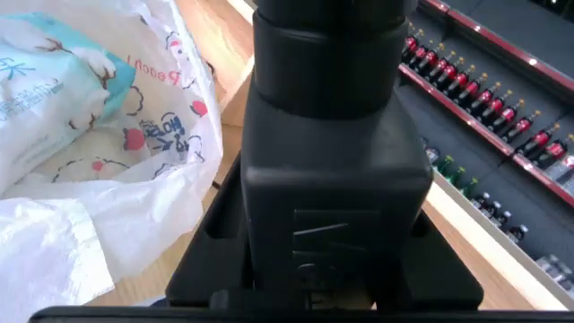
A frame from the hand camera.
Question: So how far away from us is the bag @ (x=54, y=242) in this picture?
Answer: The camera is 116 mm from the bag @ (x=54, y=242).

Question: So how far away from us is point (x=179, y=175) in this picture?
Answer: The camera is 182 mm from point (x=179, y=175).

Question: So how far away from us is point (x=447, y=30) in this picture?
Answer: The camera is 1988 mm from point (x=447, y=30).

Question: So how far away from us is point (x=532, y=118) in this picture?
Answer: The camera is 1669 mm from point (x=532, y=118).

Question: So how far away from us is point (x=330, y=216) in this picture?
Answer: The camera is 62 mm from point (x=330, y=216).

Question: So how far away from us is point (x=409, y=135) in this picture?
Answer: The camera is 63 mm from point (x=409, y=135).

